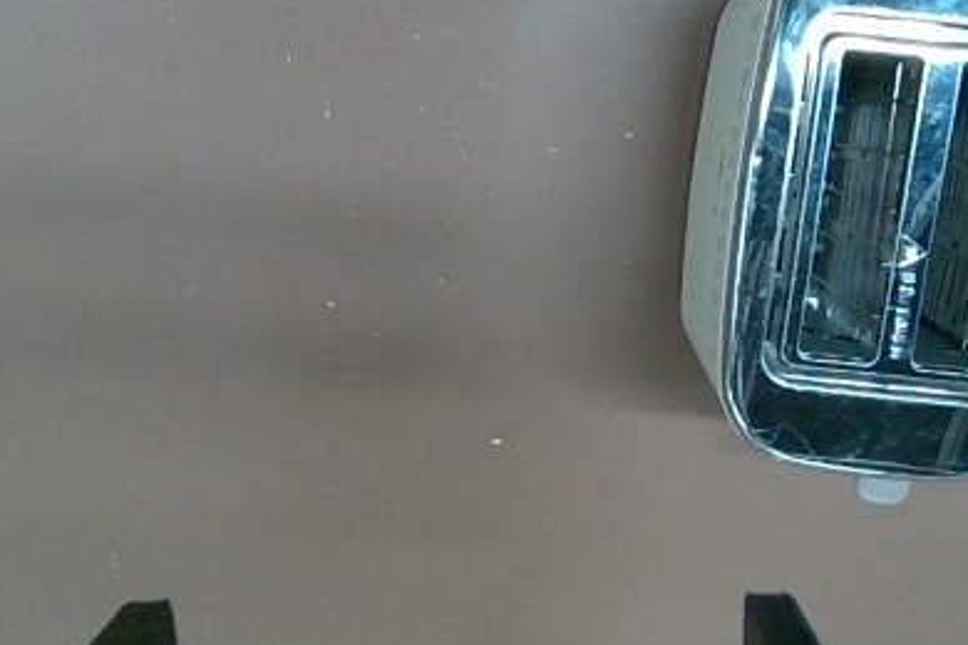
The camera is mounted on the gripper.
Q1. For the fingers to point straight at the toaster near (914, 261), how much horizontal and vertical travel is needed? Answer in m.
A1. 0.186 meters to the right, 0.031 meters up

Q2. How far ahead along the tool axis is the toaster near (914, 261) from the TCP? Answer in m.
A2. ~0.264 meters

